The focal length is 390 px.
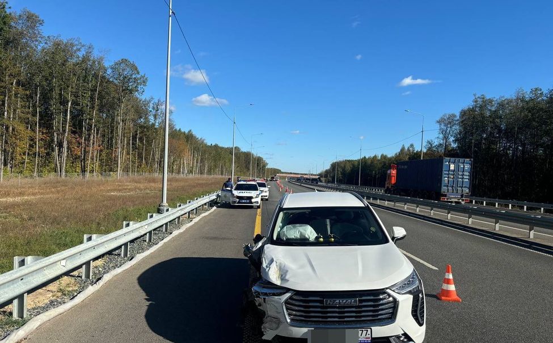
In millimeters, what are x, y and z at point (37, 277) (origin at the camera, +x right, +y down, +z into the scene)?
(-2944, 1311, 4773)

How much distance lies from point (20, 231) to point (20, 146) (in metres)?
43.5

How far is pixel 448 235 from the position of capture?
1279 centimetres

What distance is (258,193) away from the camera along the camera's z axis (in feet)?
74.7

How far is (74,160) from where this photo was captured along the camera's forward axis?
64.4m

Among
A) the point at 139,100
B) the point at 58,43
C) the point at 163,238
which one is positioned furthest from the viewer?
the point at 139,100

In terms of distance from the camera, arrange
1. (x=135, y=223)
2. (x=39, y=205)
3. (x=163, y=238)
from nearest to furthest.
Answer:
(x=135, y=223) → (x=163, y=238) → (x=39, y=205)

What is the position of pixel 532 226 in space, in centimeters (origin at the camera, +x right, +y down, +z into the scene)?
(820, 177, 1241)

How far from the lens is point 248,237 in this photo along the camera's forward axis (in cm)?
1160

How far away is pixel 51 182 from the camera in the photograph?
3909cm

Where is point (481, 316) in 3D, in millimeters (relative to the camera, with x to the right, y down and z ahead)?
(2639, 1863, 4977)

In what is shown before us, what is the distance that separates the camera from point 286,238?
4.84 meters

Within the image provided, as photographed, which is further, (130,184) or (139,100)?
(139,100)

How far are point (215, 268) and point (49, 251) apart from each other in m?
3.56

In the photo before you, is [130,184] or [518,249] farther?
[130,184]

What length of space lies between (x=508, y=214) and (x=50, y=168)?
2362 inches

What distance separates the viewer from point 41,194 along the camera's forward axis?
1045 inches

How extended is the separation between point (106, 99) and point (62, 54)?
1216cm

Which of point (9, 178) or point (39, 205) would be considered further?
point (9, 178)

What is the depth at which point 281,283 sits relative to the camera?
143 inches

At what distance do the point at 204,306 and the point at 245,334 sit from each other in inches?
47.7

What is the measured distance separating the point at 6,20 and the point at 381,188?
57646 mm

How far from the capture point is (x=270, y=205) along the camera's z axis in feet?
82.7
